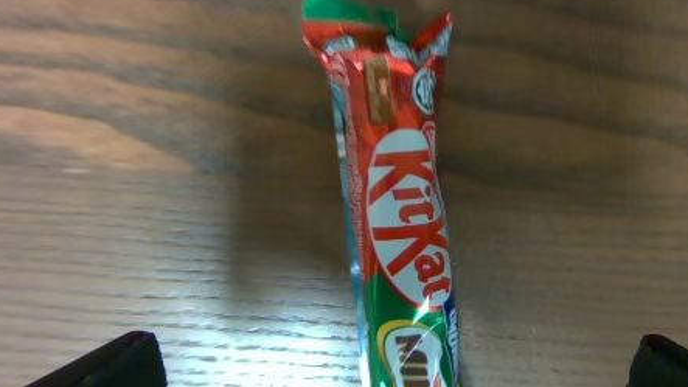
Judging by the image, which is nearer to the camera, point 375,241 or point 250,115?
point 375,241

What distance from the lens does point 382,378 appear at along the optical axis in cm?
11.4

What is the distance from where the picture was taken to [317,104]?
0.137m

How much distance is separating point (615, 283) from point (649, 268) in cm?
1.1

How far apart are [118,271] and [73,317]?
1.8 cm

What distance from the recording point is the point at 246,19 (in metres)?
0.137

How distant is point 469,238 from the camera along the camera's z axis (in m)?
0.137

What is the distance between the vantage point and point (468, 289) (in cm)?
13.8

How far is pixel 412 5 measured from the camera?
13.4cm

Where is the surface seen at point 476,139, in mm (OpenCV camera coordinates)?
(36, -15, 135)

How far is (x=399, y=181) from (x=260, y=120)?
1.94 inches

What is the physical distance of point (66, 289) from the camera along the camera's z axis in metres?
0.146

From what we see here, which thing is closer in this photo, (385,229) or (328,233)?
(385,229)

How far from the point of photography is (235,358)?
0.144 m

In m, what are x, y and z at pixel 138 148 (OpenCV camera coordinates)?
(-0.055, -0.012, 0.142)

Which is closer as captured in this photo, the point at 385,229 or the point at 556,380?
the point at 385,229

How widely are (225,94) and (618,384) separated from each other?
13.7 centimetres

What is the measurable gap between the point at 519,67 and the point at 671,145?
1.89 inches

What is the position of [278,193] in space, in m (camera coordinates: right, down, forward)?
(-0.017, 0.000, 0.140)

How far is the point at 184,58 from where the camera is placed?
0.456ft
